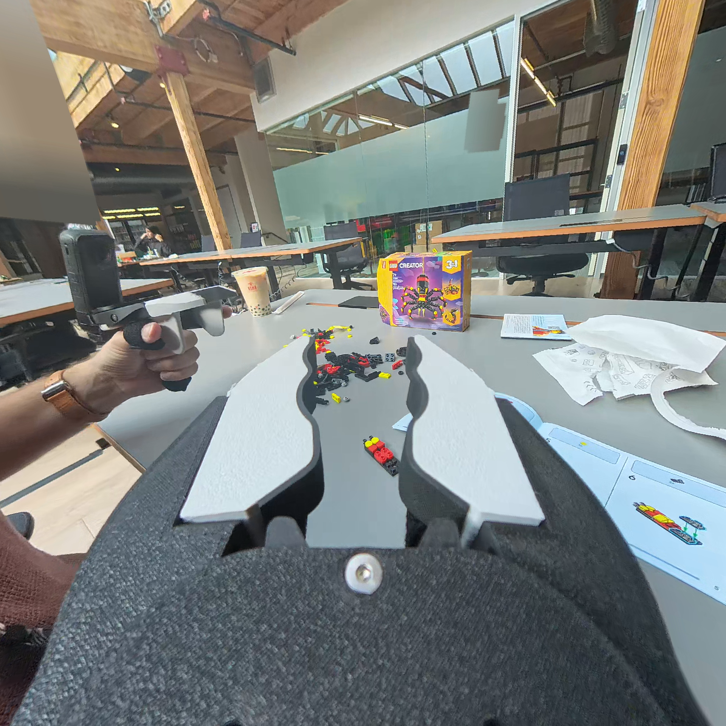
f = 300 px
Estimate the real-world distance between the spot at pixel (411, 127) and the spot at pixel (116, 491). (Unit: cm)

around 452.8cm

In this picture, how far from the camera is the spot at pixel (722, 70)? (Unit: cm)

around 234.5cm

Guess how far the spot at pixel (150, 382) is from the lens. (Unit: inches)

around 14.6in

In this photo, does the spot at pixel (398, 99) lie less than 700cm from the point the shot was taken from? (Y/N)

Y

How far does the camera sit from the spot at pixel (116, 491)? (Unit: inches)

around 52.7in

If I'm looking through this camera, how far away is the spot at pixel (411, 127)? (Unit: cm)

around 373.7cm

